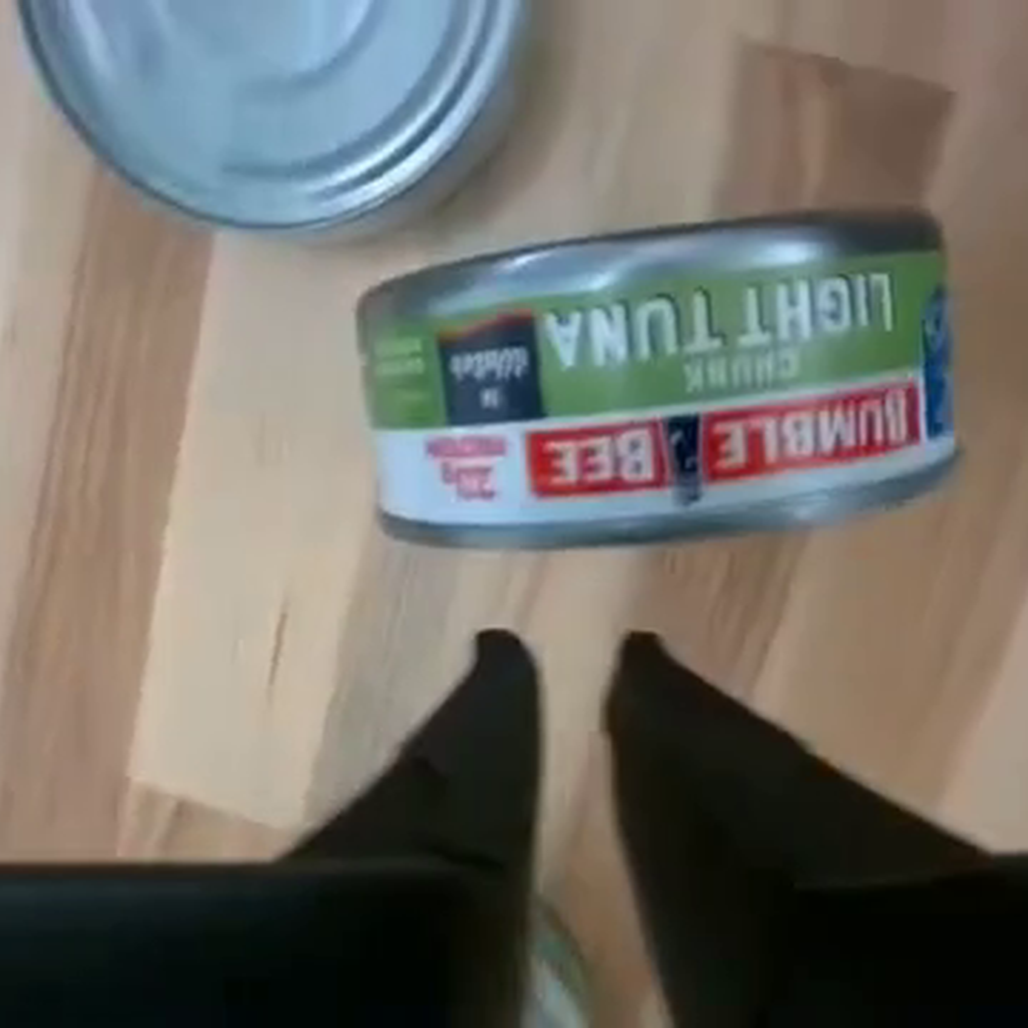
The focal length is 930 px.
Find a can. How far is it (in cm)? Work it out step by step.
Position in the image: (661, 384)
Edge pixels: (644, 232), (675, 539)
Size in pixels = √((675 − 644)² + (539 − 232)²) = 309 px
Real size ≈ 3.3 cm
Depth = focal length × real size ÷ size in pixels = 930 × 3.3 ÷ 309 = 9.9 cm
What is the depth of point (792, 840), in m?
0.060
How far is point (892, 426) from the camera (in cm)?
10.3
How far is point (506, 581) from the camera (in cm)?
19.6
